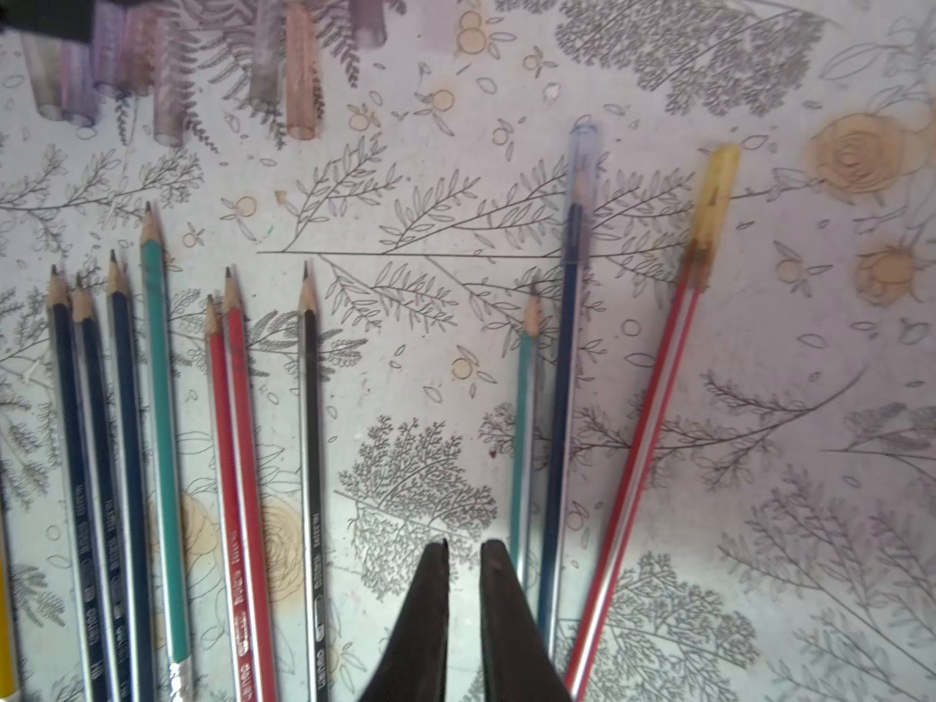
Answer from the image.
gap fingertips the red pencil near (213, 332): 13.0 cm
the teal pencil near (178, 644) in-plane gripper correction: Left: 10.9 cm / down: 7.5 cm
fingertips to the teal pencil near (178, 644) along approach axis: 2.4 cm
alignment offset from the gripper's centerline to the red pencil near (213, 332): Left: 10.0 cm / up: 2.2 cm
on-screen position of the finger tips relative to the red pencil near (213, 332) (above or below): Below
